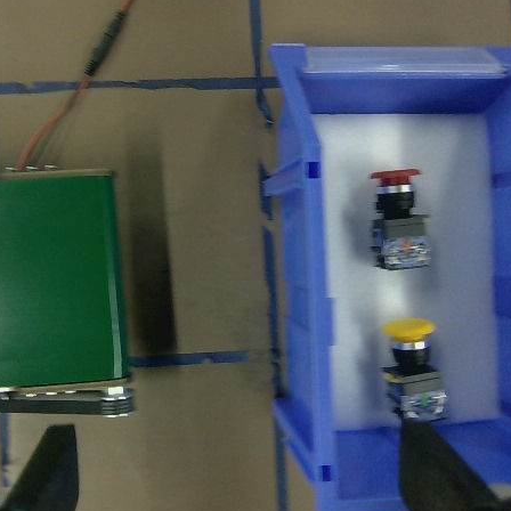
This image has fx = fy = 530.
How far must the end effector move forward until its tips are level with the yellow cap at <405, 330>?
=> 25.1 cm
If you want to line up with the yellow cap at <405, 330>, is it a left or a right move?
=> right
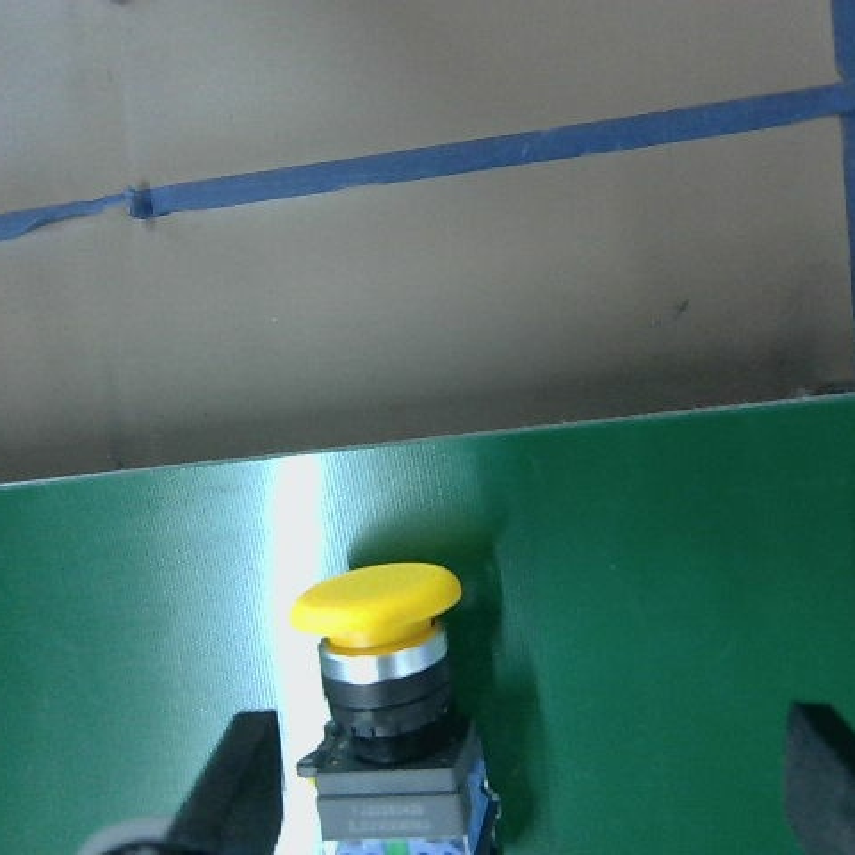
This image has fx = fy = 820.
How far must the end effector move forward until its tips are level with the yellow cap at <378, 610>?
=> 2.3 cm
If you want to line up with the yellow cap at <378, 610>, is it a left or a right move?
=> left
